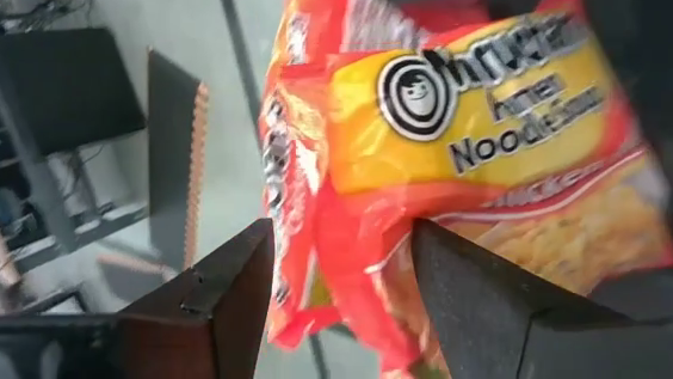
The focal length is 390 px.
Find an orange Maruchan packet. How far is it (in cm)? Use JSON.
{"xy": [485, 141], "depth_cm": 10.4}
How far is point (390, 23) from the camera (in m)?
0.119
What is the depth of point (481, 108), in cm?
10.5
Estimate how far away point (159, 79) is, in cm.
200.4
